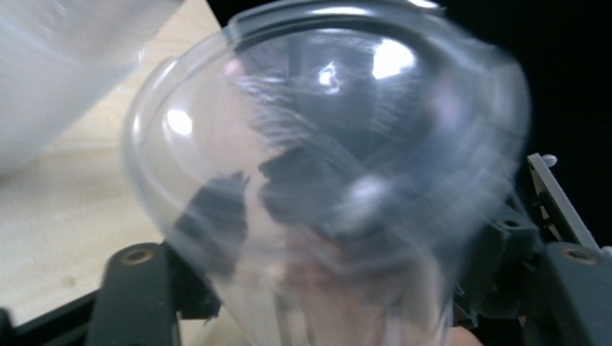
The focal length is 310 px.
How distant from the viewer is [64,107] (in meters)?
0.134

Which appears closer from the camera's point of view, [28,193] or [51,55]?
[51,55]

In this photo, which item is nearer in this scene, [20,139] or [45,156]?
[20,139]

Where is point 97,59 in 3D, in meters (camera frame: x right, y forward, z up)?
(-0.082, 0.122, 0.045)

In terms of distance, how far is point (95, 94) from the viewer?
0.140m

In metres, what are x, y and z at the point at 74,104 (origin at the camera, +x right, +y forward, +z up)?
(-0.102, 0.137, 0.030)

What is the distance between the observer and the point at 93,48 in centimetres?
11.7

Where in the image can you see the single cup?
(325,188)

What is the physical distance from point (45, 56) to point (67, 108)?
3.3 cm

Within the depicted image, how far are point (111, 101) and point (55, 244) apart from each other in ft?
0.418

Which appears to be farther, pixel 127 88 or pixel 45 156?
pixel 127 88

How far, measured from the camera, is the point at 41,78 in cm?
11.5

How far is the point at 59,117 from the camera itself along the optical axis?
5.47 inches

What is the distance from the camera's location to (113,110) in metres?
0.244

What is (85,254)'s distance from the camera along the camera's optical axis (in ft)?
0.572

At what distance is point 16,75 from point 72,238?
98mm

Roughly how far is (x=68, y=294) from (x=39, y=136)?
81mm

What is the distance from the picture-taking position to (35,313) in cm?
14.4
